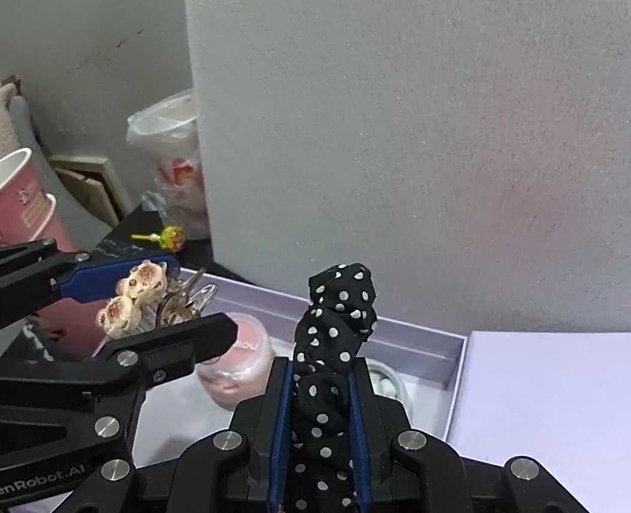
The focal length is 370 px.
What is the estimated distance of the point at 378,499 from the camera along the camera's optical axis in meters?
0.06

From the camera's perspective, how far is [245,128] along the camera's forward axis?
23.3 cm

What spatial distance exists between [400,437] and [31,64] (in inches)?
45.33

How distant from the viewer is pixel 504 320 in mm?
186

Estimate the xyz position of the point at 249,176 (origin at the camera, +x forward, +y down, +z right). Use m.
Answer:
(0.254, -0.056, -0.046)

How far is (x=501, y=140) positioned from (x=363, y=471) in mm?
137

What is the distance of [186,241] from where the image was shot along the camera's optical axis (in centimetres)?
36.8

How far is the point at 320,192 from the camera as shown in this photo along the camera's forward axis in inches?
8.71

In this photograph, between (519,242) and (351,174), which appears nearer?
(519,242)

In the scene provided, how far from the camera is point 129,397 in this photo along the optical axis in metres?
0.10

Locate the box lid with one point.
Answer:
[628, 430]

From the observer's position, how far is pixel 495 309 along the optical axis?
0.19m

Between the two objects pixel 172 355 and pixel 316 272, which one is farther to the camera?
pixel 316 272

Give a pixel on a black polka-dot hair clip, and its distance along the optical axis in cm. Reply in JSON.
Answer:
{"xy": [329, 371], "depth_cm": 10.7}

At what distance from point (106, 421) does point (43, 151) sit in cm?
132.3

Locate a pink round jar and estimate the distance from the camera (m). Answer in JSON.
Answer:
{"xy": [237, 365], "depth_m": 0.227}

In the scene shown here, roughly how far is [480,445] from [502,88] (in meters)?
0.15

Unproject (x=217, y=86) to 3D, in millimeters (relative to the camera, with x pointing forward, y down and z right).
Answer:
(229, -116, -67)

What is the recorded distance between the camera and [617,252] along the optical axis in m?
0.13

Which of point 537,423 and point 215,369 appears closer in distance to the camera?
point 537,423
